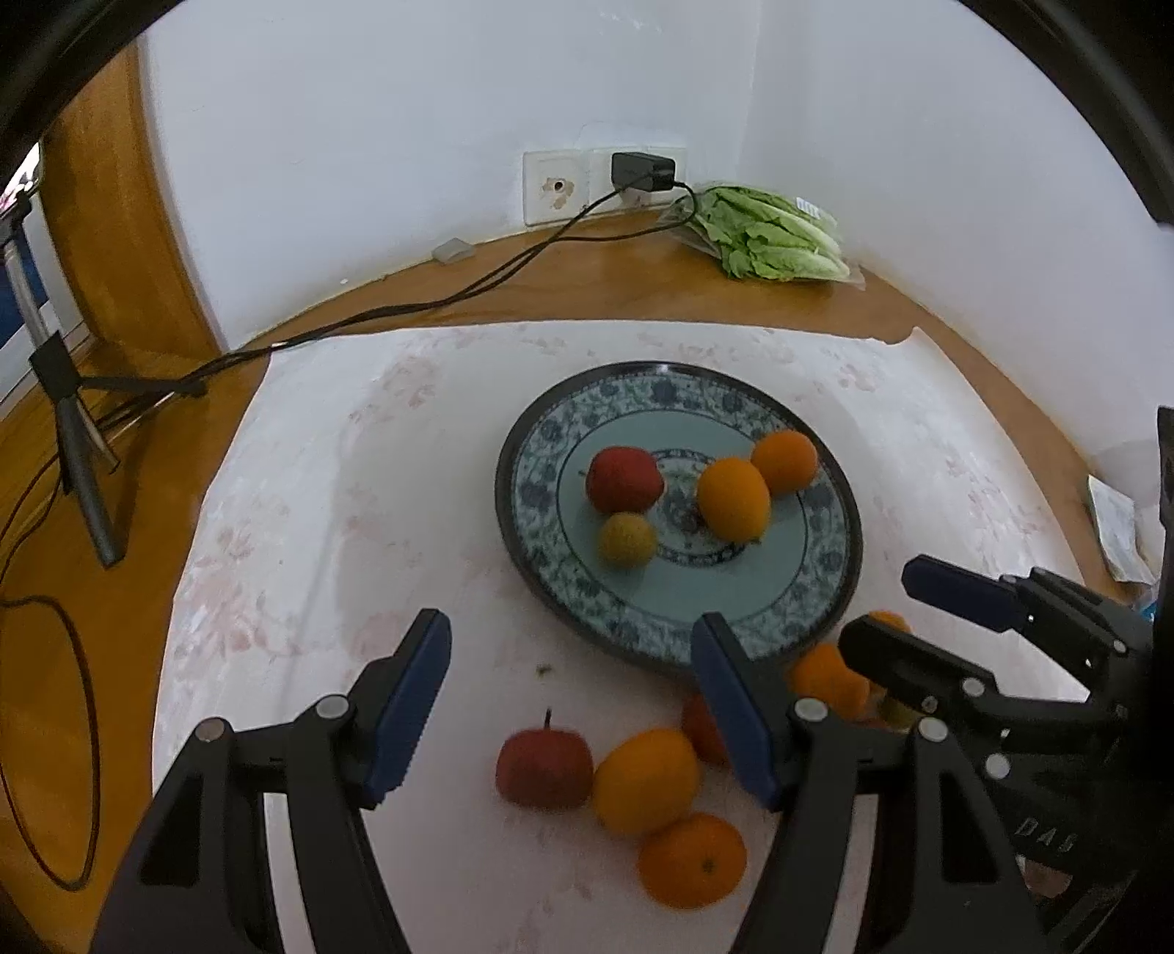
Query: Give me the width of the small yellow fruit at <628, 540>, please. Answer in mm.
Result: It's about 23 millimetres across.
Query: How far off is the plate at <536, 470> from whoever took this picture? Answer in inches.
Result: The camera is 8.1 inches from the plate at <536, 470>.
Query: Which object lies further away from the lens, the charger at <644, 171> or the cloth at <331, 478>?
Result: the charger
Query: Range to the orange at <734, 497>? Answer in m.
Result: The camera is 0.178 metres from the orange at <734, 497>.
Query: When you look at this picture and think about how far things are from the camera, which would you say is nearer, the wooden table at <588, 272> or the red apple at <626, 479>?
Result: The red apple is nearer.
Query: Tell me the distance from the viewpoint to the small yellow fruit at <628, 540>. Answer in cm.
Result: I'd estimate 16.9 centimetres.
